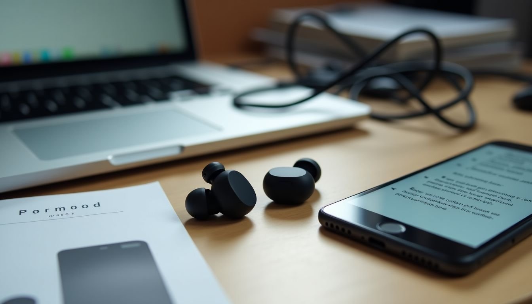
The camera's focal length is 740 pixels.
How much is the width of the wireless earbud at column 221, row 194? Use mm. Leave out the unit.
26
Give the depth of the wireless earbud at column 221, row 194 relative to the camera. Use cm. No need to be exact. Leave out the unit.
35
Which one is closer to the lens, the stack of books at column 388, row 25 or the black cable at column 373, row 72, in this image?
black cable
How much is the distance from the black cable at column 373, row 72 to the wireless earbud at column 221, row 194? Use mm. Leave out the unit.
259
